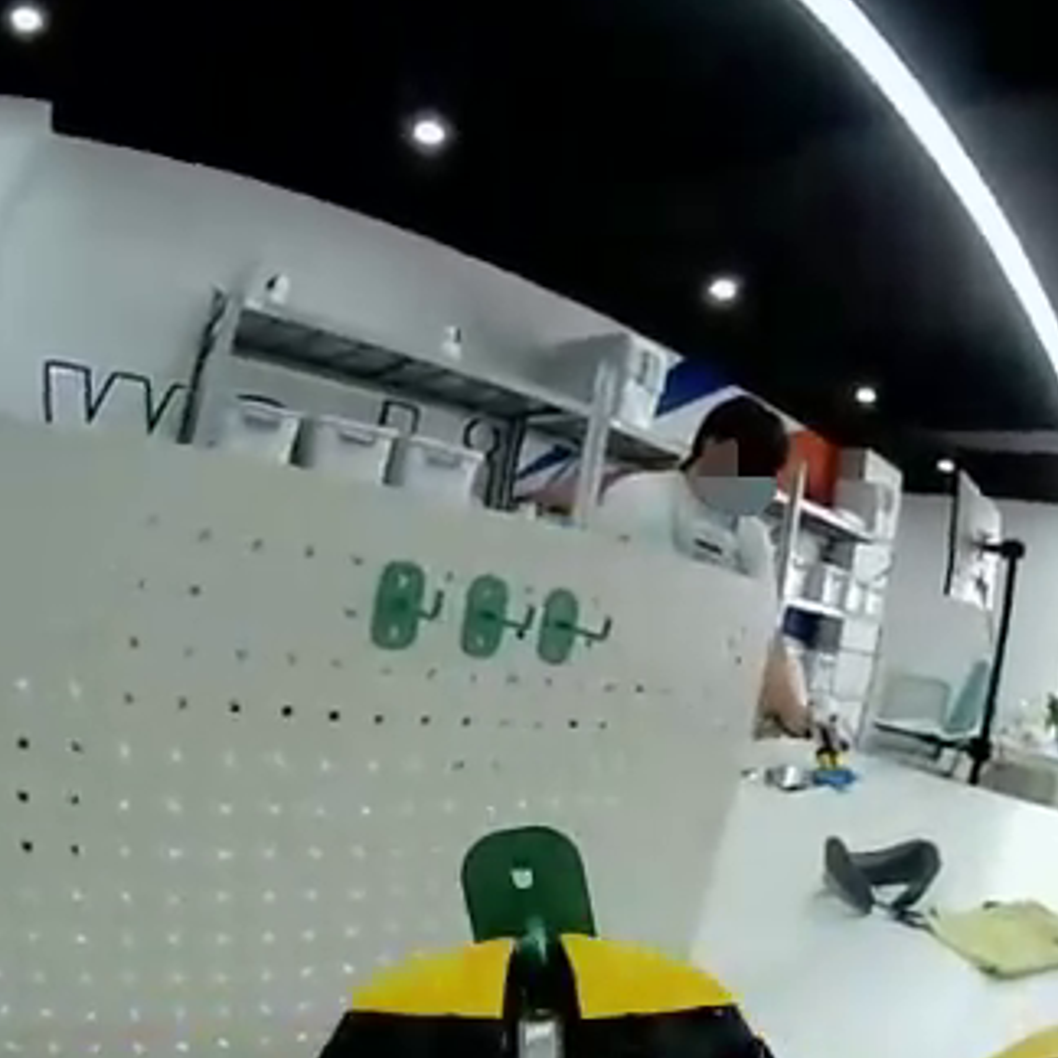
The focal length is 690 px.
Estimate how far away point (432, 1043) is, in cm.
7.2
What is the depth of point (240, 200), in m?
2.296
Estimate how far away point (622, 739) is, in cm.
45.4
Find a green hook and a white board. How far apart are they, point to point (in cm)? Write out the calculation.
Green hook: at (524, 880), depth ≈ 13.3 cm
White board: at (184, 733), depth ≈ 29.3 cm
Difference across the image ≈ 15.9 cm
Depth difference = 29.3 − 13.3 = 16.0 cm
Straight-line distance = √(difference across the image² + depth difference²) = √(15.9² + 16.0²) = 22.6 cm
